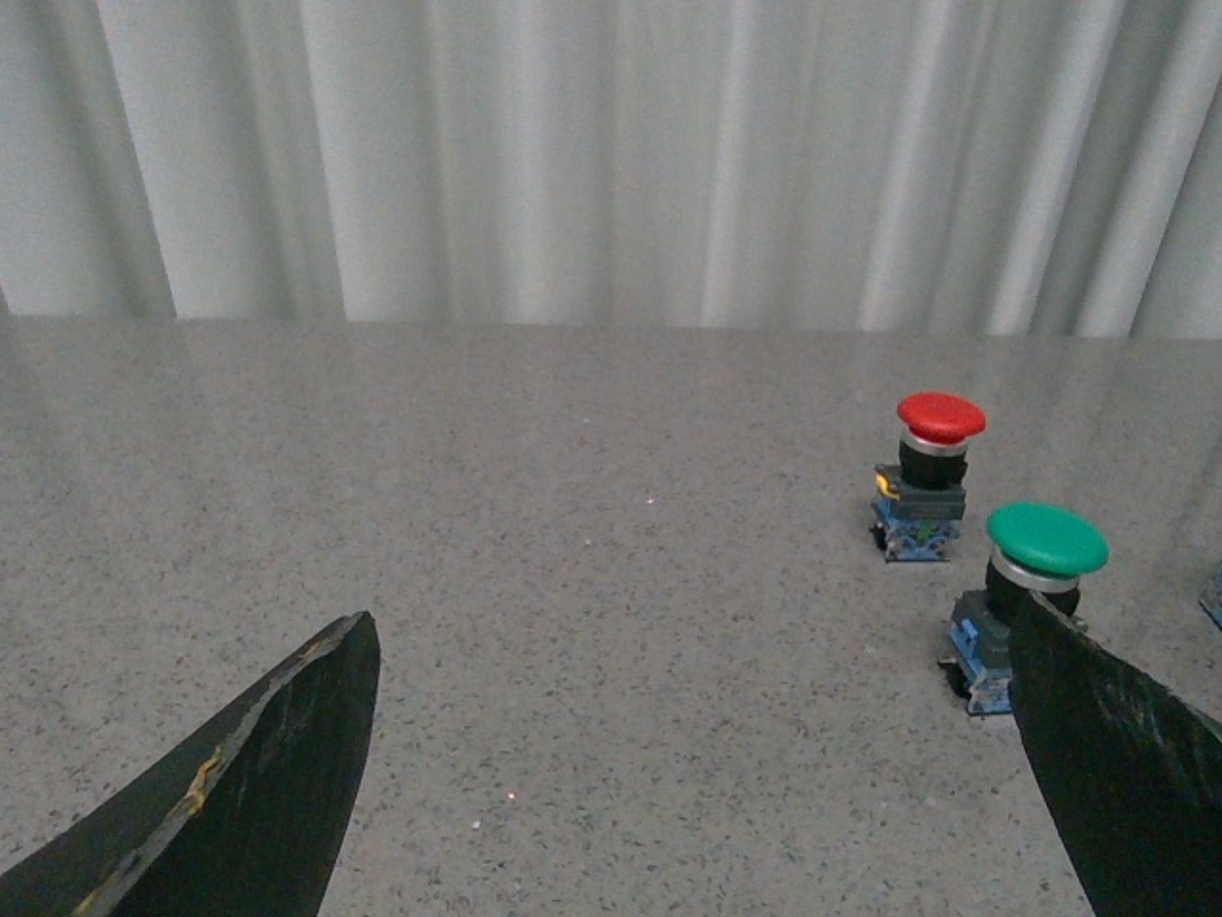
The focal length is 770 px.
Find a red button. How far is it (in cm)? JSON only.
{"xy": [940, 419], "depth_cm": 33.8}
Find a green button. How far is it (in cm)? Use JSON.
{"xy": [1041, 535], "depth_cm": 26.2}
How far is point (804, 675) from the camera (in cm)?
30.6
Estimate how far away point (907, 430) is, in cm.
35.1
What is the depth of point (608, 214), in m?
0.645
